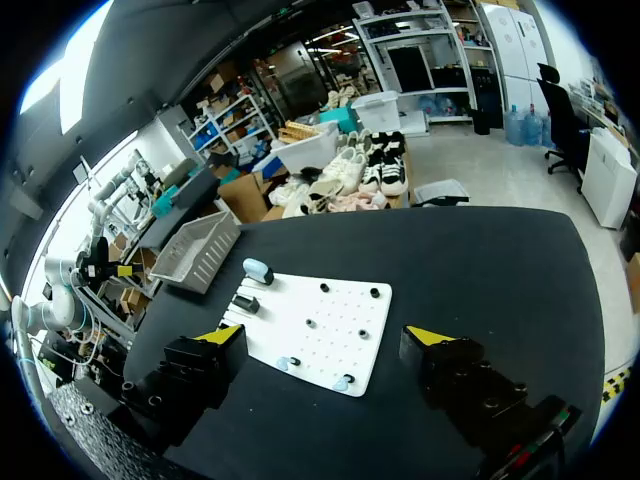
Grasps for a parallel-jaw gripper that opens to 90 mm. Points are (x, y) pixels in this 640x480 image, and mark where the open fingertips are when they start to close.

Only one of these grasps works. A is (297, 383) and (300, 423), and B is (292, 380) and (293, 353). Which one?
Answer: B

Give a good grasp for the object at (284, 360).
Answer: [[288, 349], [292, 385]]

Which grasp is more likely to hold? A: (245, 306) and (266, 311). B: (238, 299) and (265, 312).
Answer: B

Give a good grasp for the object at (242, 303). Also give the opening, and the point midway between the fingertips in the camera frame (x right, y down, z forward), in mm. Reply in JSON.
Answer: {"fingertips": [[234, 308], [268, 303]], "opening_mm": 84, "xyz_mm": [-133, 99, 354]}

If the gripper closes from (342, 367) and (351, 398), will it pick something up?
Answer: Yes

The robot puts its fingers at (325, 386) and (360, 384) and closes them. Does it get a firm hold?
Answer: No

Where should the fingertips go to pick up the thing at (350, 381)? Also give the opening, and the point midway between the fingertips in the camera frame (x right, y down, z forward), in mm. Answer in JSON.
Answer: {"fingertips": [[331, 366], [359, 402]], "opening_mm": 60, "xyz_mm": [24, 159, 215]}

